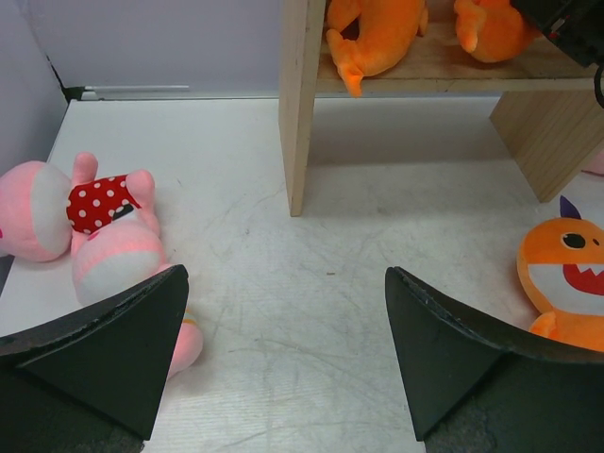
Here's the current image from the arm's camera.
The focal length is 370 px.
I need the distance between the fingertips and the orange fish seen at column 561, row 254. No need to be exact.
39 centimetres

